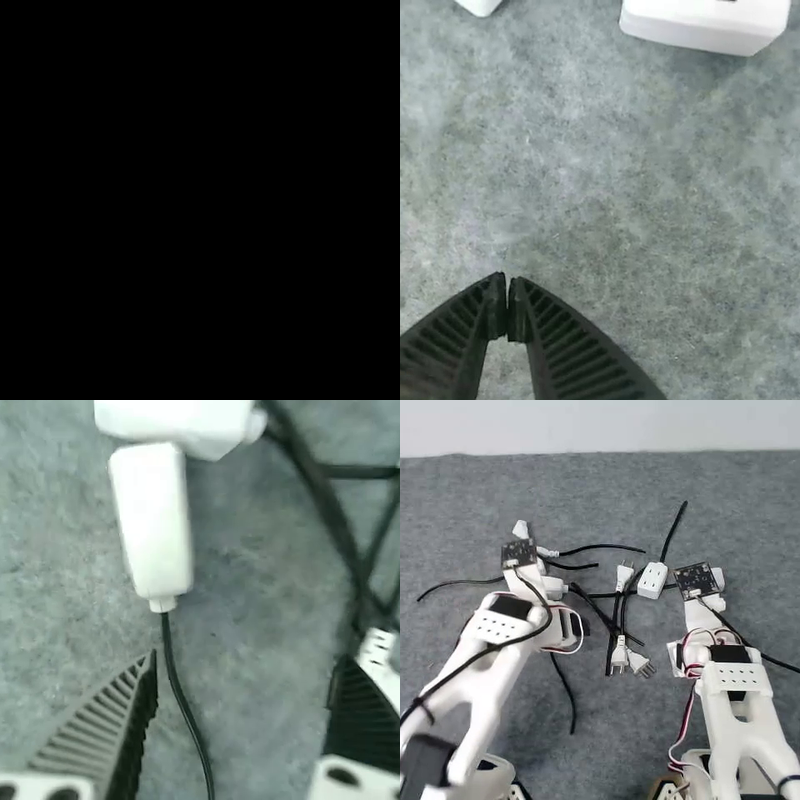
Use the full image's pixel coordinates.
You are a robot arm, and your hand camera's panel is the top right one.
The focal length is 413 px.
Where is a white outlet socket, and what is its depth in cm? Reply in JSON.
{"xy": [707, 24], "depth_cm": 12.9}
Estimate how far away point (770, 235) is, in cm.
15.6
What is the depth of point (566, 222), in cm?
14.8
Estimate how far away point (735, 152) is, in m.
0.15
